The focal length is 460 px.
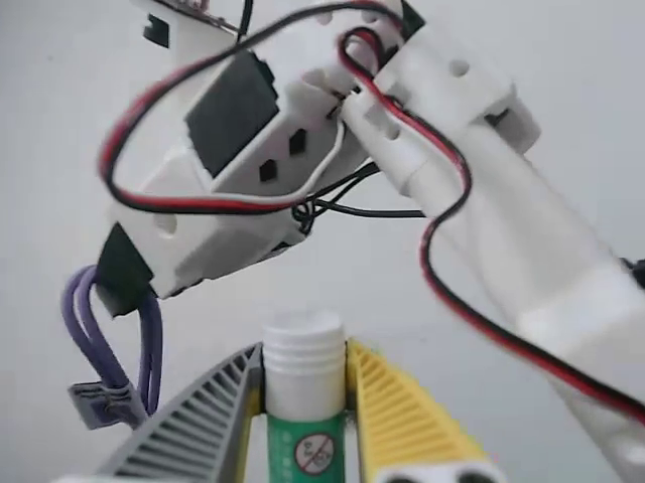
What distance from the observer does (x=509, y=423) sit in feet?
2.012

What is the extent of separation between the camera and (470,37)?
67.3cm

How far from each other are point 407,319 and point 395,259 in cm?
9.4

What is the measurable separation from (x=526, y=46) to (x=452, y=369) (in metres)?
0.462

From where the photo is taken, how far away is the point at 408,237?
701 millimetres

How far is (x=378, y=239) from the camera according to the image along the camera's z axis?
72.9 centimetres

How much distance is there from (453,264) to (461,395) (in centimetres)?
18.7

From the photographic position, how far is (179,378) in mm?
970

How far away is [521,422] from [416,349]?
163 mm

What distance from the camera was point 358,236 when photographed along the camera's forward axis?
0.750m

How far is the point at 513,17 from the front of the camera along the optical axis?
634mm

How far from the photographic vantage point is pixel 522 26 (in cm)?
63.0

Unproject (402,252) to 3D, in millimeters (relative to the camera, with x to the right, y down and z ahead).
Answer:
(140, 25, 707)

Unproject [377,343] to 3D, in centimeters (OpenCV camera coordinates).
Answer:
(10.5, 17.2, 73.1)

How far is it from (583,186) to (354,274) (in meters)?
0.348

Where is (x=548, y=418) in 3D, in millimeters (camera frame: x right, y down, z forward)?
(308, 237, 597)

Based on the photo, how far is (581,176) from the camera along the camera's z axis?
2.003 feet

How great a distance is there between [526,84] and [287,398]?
0.656m
